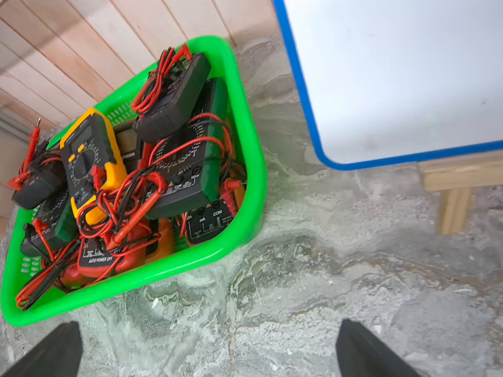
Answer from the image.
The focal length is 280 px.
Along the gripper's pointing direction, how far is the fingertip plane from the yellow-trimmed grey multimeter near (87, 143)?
I'd say 25.8 cm.
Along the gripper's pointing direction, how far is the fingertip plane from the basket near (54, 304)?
I'd say 15.1 cm.
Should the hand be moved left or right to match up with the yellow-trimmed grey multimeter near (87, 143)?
left
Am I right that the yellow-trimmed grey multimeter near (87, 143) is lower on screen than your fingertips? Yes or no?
No.
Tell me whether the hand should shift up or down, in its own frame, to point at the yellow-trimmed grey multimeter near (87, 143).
The gripper should go down.
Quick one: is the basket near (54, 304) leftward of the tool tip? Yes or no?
yes
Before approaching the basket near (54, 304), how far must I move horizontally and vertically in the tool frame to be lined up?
Go 17.1 cm left and 15.9 cm down.
